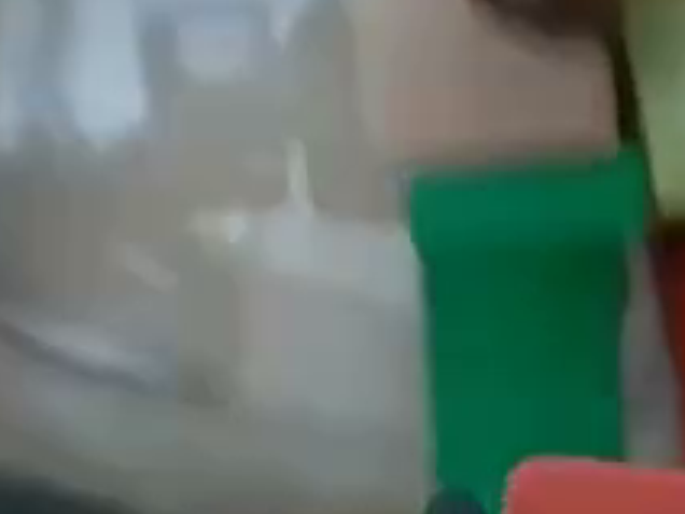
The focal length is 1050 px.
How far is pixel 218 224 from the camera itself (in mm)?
171

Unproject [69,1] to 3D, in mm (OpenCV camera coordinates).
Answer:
(-37, -35, 162)

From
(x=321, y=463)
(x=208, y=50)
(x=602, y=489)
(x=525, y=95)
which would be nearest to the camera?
(x=602, y=489)

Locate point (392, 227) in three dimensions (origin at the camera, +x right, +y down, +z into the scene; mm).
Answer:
(8, -4, 169)

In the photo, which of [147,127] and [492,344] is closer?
[492,344]

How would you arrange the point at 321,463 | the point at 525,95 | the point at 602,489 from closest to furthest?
the point at 602,489 < the point at 525,95 < the point at 321,463

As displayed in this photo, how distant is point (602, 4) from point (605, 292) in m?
0.035

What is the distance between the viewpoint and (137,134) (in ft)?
0.548

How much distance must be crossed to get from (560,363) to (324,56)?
0.194 ft

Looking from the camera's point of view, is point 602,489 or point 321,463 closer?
point 602,489

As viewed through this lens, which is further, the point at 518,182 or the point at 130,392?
the point at 130,392

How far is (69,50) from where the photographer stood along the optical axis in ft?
0.537

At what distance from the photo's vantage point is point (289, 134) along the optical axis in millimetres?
165

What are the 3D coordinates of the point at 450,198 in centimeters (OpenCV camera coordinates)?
(1.4, -0.7, 13.0)

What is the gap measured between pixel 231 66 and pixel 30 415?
68 millimetres

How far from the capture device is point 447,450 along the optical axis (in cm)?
13.9

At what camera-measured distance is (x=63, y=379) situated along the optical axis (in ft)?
0.596

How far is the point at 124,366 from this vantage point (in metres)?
0.180

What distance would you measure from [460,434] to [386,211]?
0.043 metres

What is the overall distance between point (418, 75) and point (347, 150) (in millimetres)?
38

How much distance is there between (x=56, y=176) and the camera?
17.0cm

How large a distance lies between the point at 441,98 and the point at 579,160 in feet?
0.060

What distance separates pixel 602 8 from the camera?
0.127 meters
